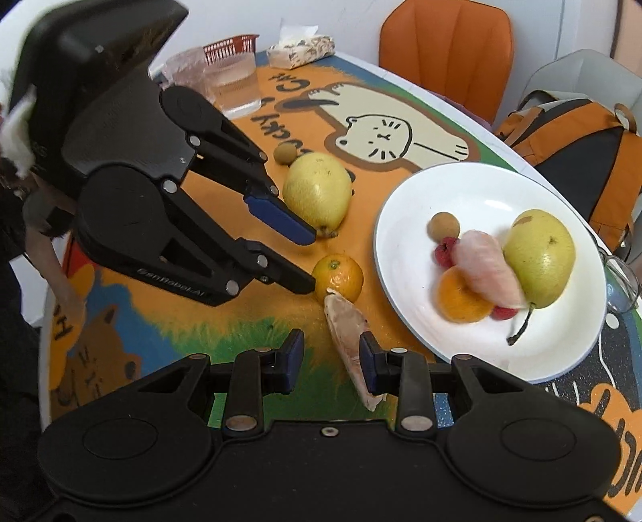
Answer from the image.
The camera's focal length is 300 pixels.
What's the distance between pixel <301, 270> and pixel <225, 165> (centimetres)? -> 8 centimetres
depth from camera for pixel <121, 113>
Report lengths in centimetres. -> 11 centimetres
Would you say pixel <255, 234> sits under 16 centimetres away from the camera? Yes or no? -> no
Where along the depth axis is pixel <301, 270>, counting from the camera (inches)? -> 7 inches
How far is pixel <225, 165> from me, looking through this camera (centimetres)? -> 17 centimetres
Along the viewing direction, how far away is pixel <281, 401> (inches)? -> 8 inches
